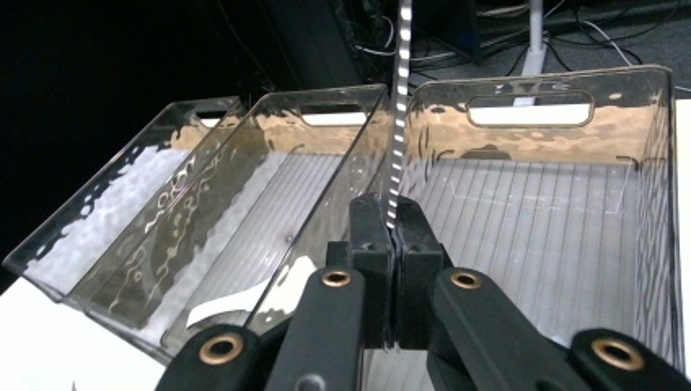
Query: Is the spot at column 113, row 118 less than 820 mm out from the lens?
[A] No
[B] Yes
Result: [A]
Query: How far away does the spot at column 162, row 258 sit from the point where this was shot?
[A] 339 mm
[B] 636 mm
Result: [A]
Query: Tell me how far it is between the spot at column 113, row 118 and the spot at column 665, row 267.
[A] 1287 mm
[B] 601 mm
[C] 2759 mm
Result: [A]
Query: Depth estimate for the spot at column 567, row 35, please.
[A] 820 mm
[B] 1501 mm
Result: [B]
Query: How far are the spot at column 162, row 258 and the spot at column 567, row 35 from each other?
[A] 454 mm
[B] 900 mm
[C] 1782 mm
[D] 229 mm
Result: [C]
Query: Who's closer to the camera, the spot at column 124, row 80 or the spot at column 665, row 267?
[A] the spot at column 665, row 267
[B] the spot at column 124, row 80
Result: [A]
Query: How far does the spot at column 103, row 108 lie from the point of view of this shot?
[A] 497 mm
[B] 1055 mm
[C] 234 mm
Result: [B]
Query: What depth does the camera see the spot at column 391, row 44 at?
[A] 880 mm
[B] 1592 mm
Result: [B]
